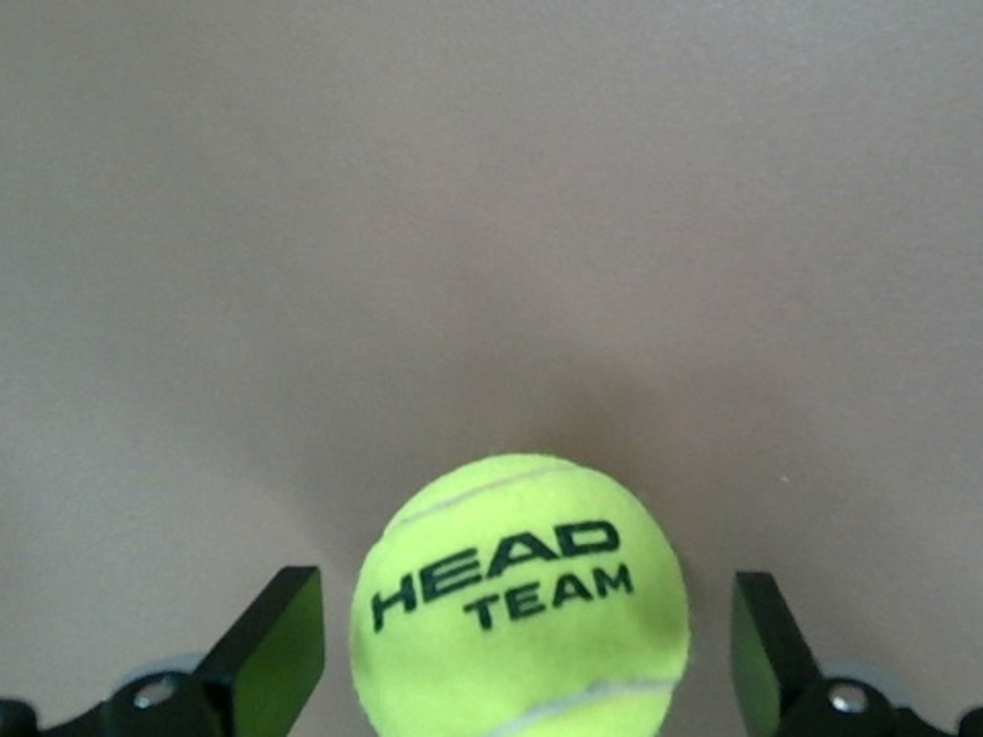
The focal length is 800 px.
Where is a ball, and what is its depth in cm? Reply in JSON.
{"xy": [520, 639], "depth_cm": 12.5}
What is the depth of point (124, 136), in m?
0.189
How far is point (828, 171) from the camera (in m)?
0.169
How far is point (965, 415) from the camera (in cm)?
17.2
